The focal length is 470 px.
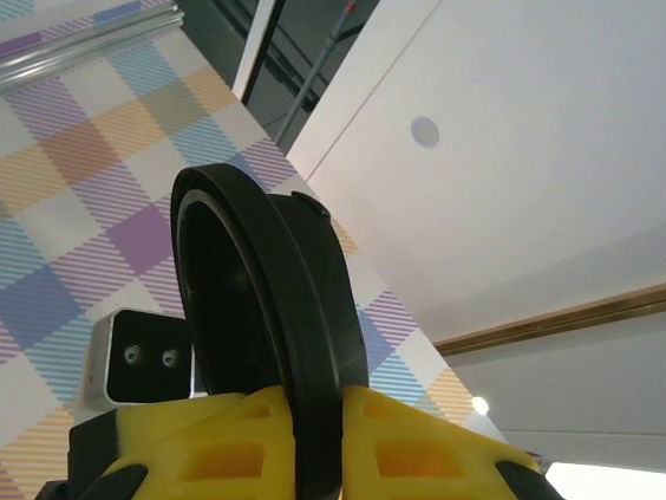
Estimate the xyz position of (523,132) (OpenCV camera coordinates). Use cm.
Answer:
(69.4, -42.6, 170.1)

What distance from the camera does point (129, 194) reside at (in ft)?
2.365

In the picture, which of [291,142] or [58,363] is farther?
[291,142]

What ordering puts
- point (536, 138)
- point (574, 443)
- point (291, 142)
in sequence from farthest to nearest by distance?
point (291, 142), point (574, 443), point (536, 138)

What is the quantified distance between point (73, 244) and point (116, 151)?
168mm

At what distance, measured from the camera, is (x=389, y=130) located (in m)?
2.153

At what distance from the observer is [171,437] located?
7.0cm

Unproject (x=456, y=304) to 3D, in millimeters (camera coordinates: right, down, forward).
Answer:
(640, 282, 2448)

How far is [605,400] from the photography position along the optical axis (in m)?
2.083

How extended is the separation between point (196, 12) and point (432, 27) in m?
1.920

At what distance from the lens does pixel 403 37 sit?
1.840 m

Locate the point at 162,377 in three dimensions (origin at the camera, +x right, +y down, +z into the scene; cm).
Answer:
(-7.7, 5.7, 20.6)

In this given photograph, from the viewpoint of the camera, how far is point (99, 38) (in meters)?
0.750

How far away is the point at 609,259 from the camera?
1729mm

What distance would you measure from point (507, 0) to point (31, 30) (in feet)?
4.593

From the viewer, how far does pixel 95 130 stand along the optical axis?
730 mm

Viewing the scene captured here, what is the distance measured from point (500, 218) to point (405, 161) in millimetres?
502

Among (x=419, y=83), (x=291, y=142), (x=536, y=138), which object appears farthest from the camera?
(x=291, y=142)

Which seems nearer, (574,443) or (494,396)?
(574,443)

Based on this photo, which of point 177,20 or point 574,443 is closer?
point 177,20

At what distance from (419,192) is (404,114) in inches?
15.09

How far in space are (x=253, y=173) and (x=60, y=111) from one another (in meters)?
0.324

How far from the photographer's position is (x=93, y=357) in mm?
201
